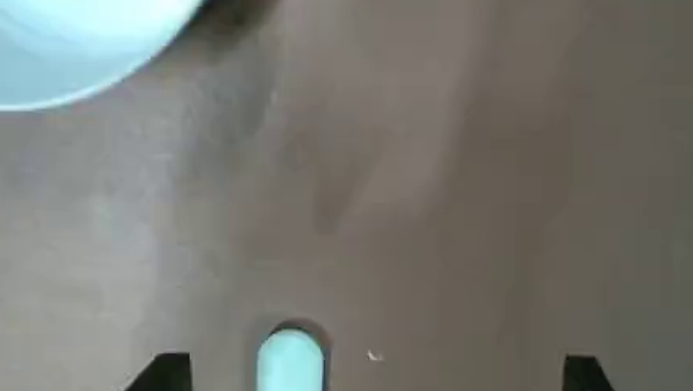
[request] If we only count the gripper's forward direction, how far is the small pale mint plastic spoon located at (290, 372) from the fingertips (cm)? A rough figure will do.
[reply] About 6 centimeters.
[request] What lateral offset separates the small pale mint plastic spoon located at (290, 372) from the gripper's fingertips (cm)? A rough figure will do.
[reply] Best guess: 4 centimeters to the left.
